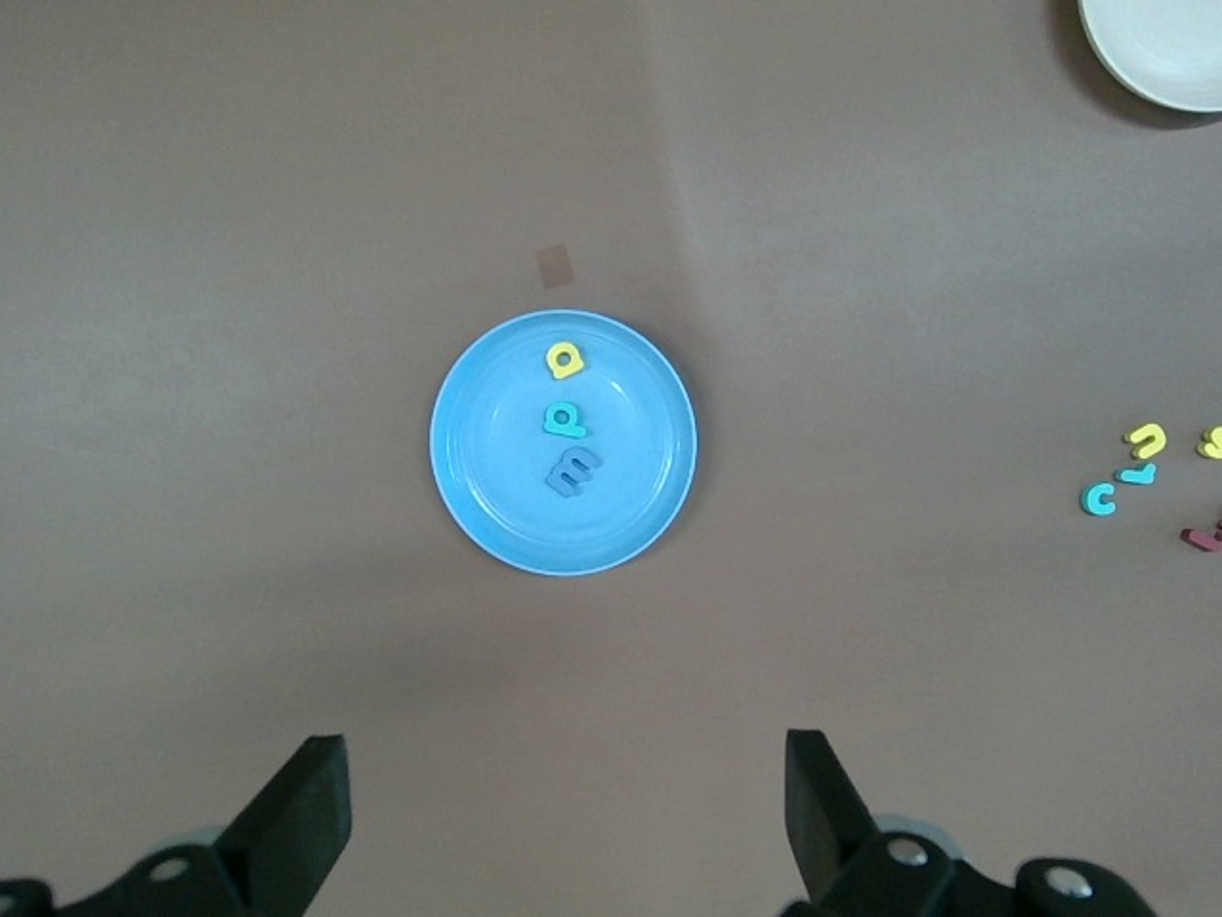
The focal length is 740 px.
1. Please work out how wide the blue plate is. (in cm)
Write "skip" for anything that's not in the picture.
19.8 cm
